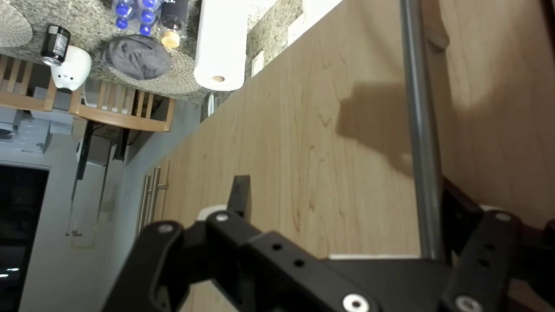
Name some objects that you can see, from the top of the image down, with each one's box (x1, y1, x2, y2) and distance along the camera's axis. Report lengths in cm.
white paper towel roll: [194, 0, 248, 91]; 96.8 cm
woven placemat: [0, 0, 33, 47]; 106.6 cm
clear bottle: [139, 10, 160, 36]; 91.6 cm
black can: [40, 25, 71, 66]; 101.2 cm
gray cloth: [96, 35, 171, 80]; 109.6 cm
white cat figurine: [51, 45, 91, 91]; 112.3 cm
woven placemat: [110, 50, 201, 94]; 135.9 cm
wooden chair: [0, 55, 57, 111]; 149.5 cm
wooden chair: [69, 81, 175, 132]; 167.8 cm
white box: [0, 107, 23, 131]; 382.0 cm
white box: [32, 108, 74, 135]; 408.2 cm
white box: [0, 117, 50, 153]; 394.5 cm

